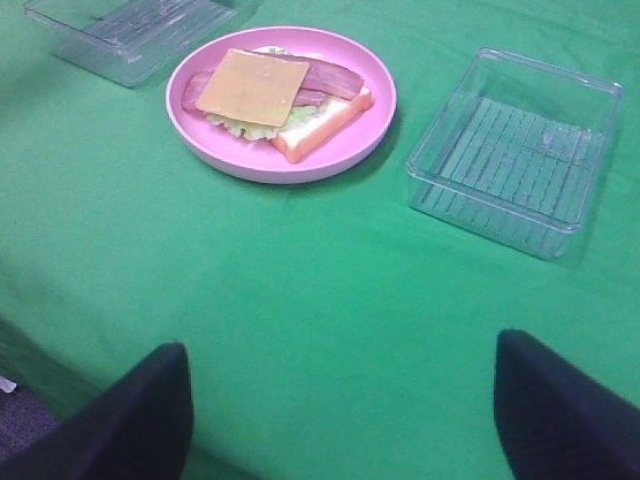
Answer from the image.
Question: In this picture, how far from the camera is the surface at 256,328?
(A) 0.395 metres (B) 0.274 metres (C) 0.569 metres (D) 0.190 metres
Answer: (A) 0.395 metres

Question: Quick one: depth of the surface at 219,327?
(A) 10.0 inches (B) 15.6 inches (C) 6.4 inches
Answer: (B) 15.6 inches

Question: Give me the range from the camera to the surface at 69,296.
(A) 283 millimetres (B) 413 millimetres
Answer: (B) 413 millimetres

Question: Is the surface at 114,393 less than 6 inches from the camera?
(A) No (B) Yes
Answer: (B) Yes

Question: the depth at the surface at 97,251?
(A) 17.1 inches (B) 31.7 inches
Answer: (A) 17.1 inches

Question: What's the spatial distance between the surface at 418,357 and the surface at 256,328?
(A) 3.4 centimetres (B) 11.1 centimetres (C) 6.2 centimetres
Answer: (B) 11.1 centimetres

